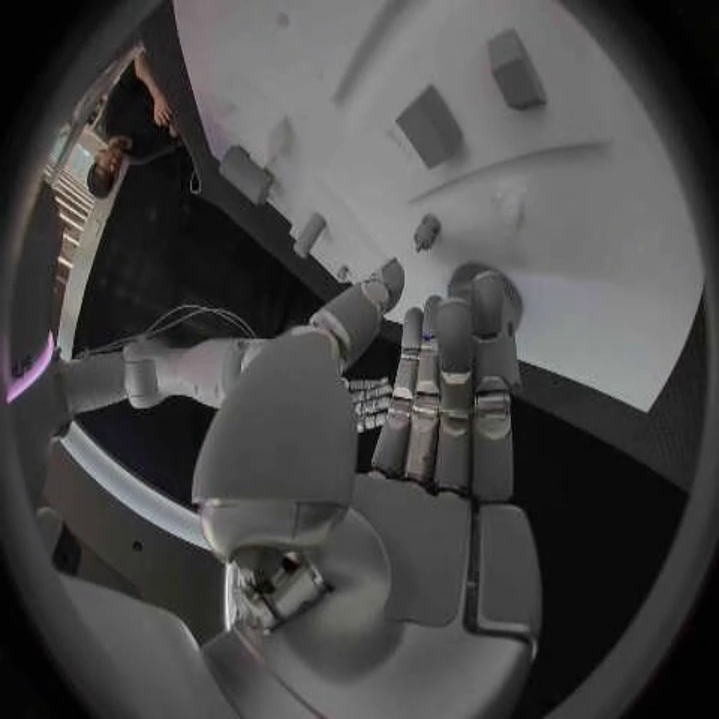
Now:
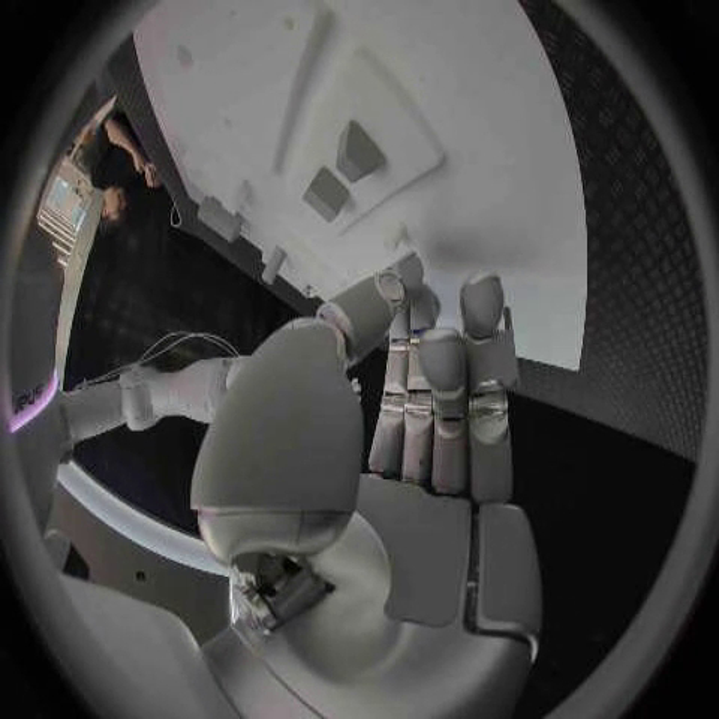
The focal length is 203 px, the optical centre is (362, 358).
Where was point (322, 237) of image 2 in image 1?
[384, 206]
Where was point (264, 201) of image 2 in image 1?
[308, 151]
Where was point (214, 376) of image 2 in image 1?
[228, 358]
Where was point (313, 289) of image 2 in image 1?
[351, 273]
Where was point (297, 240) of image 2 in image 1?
[345, 207]
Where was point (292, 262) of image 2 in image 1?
[332, 236]
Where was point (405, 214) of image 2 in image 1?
[523, 196]
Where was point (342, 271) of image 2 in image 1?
[396, 255]
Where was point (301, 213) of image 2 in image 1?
[361, 169]
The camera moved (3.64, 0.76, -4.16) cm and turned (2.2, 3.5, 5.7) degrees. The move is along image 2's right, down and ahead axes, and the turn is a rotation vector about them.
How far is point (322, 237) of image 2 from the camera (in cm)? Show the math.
Same point in image 1: (384, 206)
Lens distortion: too large to triangulate
Depth ≈ 17.5 cm
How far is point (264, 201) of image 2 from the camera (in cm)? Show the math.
Same point in image 1: (308, 151)
Lens distortion: too large to triangulate
Depth ≈ 16.5 cm
